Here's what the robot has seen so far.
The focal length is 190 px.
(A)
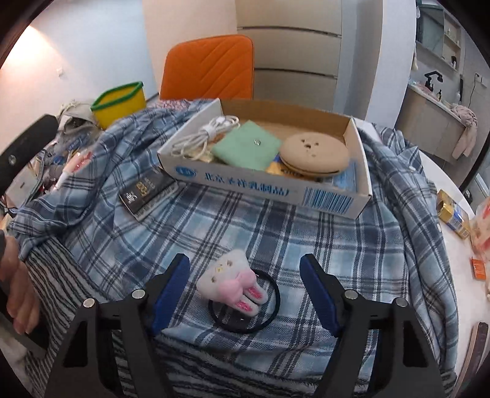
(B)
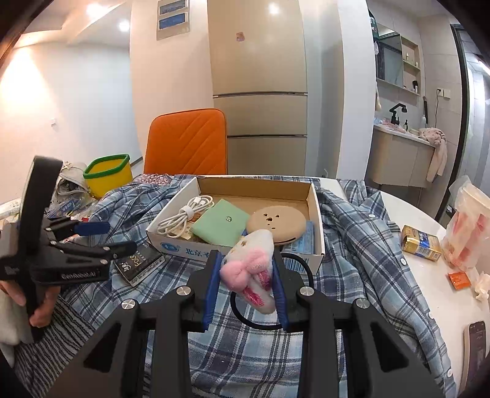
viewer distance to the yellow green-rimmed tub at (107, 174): 373 mm
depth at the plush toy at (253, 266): 97 mm
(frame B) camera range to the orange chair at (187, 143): 581 mm
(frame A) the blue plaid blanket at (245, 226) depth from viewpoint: 184 mm
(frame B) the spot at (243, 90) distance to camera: 865 mm
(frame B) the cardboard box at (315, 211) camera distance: 271 mm
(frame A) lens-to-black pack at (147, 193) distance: 189 mm
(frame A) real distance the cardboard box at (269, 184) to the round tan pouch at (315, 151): 65 mm
